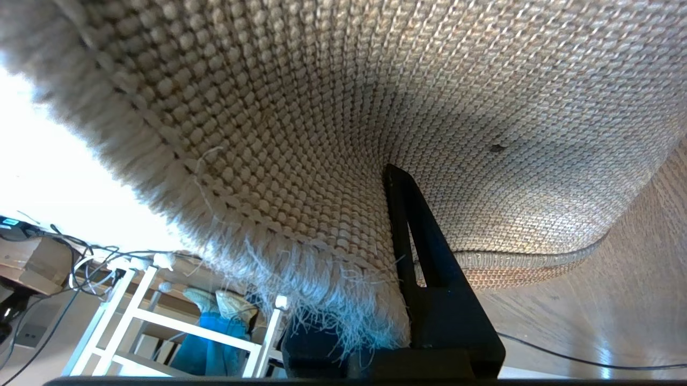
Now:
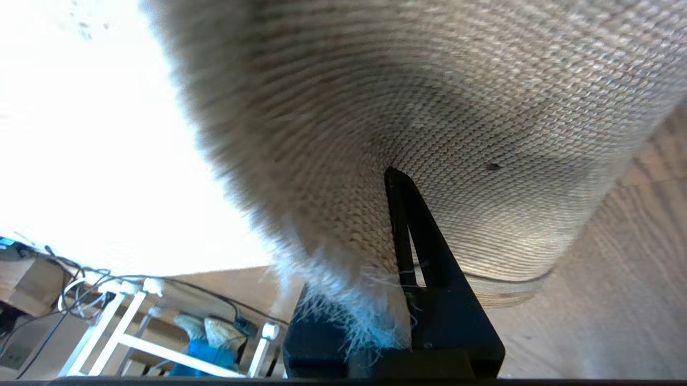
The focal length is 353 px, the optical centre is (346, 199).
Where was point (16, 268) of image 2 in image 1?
[24, 248]
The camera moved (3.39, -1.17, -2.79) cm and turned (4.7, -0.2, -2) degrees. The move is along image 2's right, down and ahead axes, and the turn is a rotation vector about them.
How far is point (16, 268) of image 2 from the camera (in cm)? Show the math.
Match in image 1: (24, 248)
Lens distortion: small
Without the rotation = (24, 248) rotated by (-4.7, 0.2, 2) degrees = (20, 266)
Parallax in x = 20 - 16 = 4 px, too small to triangulate
Depth by eye ~ 104.3 cm
